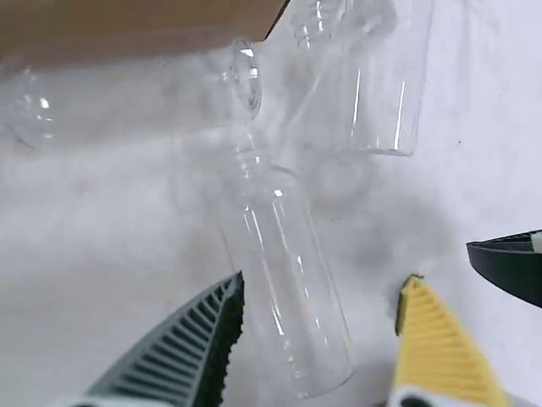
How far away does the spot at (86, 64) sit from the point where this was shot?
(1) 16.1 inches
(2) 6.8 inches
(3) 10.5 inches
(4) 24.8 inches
2
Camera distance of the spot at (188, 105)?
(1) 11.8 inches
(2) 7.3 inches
2
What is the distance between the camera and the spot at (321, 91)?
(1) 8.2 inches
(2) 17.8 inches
1
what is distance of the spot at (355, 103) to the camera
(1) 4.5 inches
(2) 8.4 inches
2
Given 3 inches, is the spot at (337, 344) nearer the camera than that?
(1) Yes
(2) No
2
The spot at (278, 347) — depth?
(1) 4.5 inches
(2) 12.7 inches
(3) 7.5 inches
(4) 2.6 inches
3
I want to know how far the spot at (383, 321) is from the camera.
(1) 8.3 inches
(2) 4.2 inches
1
